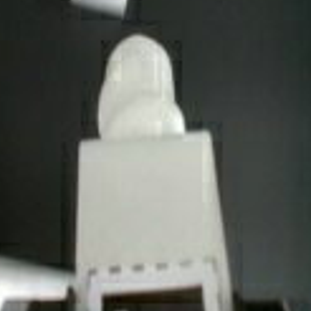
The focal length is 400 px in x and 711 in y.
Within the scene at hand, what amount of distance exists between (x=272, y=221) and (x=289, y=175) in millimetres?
19

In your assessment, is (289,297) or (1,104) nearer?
(1,104)

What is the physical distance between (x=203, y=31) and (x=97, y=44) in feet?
0.205

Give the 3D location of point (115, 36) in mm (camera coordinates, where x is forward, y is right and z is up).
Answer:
(220, -22, 37)

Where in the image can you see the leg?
(153, 180)

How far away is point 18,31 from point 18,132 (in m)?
0.032

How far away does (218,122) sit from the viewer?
0.228 m

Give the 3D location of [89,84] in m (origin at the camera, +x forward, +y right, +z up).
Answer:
(0.212, -0.035, 0.021)

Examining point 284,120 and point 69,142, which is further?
point 284,120

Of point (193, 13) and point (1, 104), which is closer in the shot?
point (1, 104)

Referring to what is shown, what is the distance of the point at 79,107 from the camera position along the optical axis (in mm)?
210

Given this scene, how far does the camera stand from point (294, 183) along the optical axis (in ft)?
0.770

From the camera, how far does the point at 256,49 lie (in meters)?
0.240

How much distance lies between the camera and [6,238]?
19.3 centimetres

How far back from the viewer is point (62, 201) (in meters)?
0.201

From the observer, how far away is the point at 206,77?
0.754 feet

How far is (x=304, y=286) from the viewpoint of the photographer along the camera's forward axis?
0.228 metres

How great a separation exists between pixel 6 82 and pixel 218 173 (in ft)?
0.386
